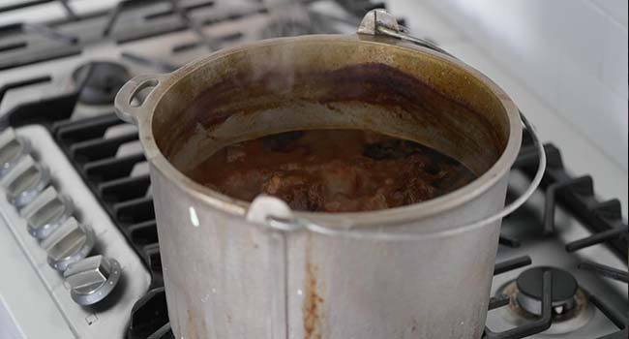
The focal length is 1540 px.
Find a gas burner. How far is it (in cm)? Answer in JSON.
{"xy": [562, 300], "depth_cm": 146.9}
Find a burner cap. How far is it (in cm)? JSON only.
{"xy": [535, 287], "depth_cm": 148.6}
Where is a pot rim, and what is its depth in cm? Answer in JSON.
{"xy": [328, 218], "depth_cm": 115.4}
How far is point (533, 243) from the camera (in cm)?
157.0
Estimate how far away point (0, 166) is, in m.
1.628
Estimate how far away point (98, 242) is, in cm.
154.0
